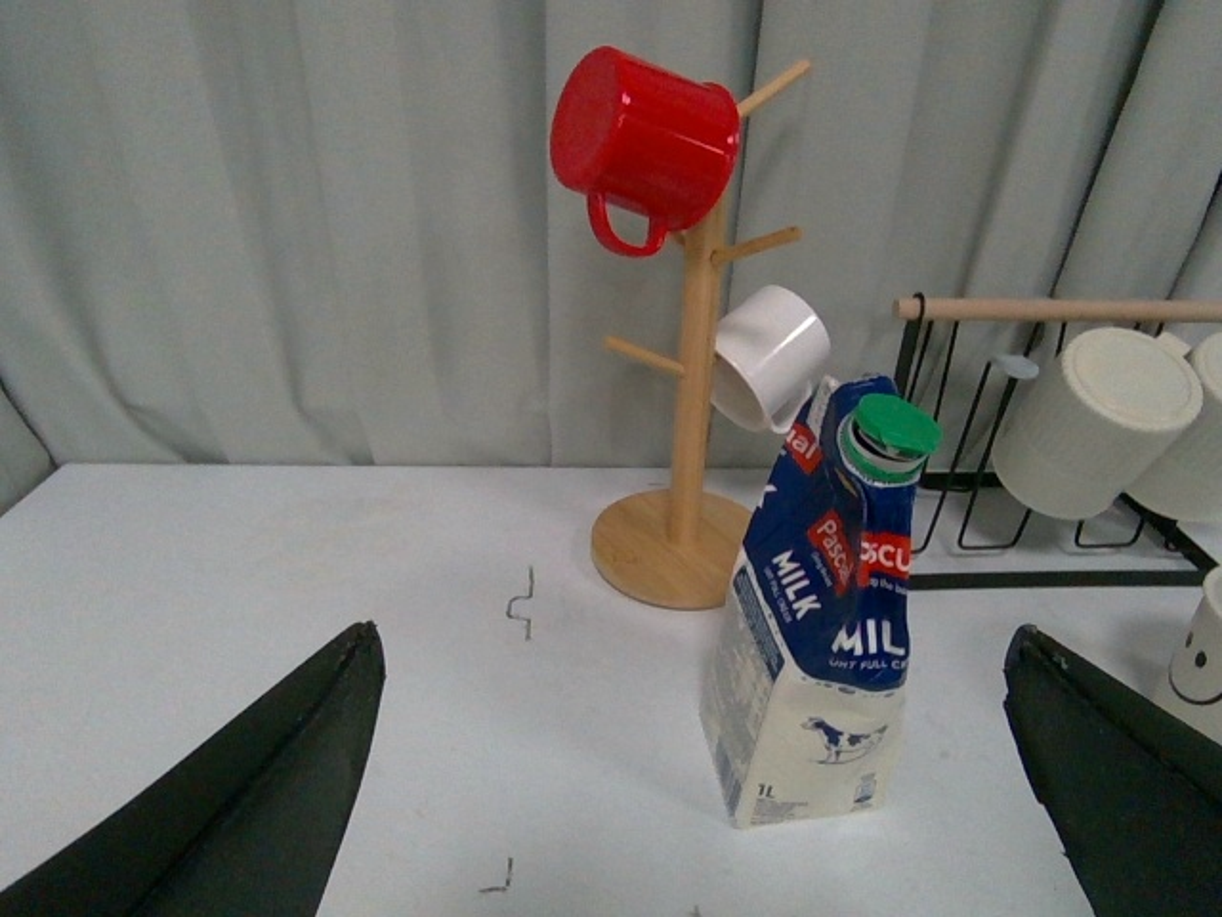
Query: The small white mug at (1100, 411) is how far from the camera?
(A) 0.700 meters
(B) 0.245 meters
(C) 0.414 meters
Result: C
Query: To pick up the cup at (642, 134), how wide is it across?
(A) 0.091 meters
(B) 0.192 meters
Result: A
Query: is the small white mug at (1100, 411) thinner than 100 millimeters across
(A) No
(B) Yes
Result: B
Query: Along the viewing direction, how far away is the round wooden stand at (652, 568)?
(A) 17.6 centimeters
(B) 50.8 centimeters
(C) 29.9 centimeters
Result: B
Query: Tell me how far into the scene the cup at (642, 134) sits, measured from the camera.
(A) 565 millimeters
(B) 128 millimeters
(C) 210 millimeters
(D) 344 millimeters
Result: D
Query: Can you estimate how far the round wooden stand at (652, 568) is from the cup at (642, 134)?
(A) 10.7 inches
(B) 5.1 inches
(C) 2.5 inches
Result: A
